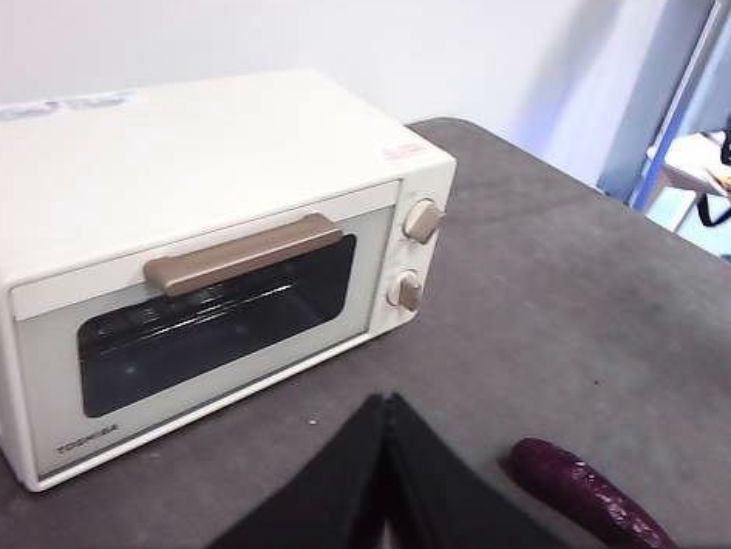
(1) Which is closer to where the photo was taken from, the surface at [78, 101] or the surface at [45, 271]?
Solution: the surface at [45, 271]
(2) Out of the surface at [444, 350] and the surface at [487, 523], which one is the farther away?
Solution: The surface at [444, 350] is the more distant one.
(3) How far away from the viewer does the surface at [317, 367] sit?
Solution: Roughly 65.1 cm from the viewpoint.
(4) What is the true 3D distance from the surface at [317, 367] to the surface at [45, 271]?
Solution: The distance is about 30.8 cm.
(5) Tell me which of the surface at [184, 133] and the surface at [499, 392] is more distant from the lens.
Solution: I think the surface at [499, 392].
